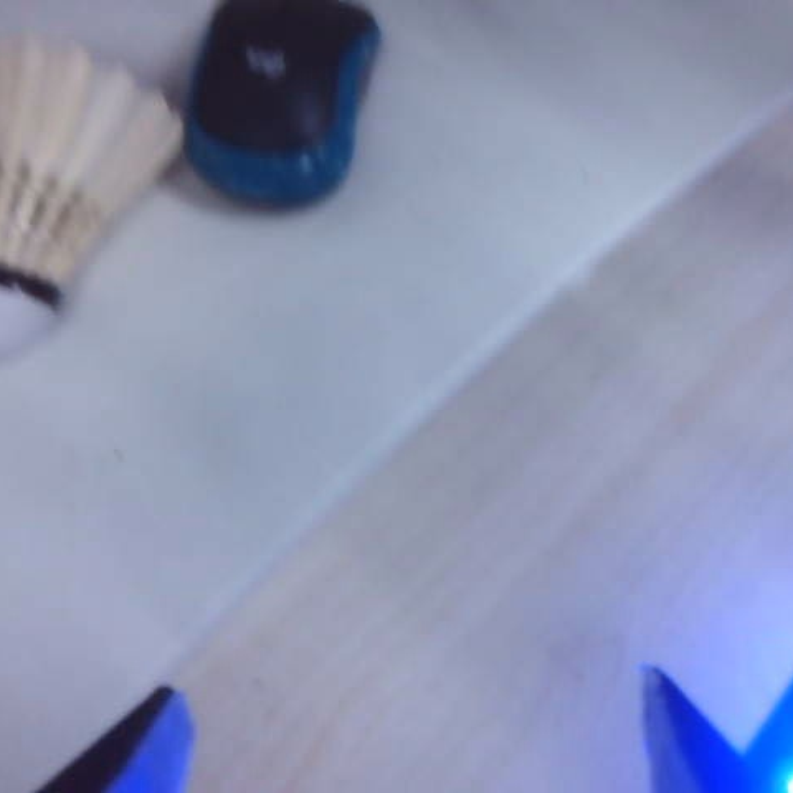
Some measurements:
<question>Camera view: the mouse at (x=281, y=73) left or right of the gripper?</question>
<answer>left</answer>
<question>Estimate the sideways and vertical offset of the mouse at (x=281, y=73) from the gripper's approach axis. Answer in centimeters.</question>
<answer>5.6 centimeters left and 5.4 centimeters up</answer>
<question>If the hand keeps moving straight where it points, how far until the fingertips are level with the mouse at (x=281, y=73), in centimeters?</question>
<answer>18.8 centimeters</answer>
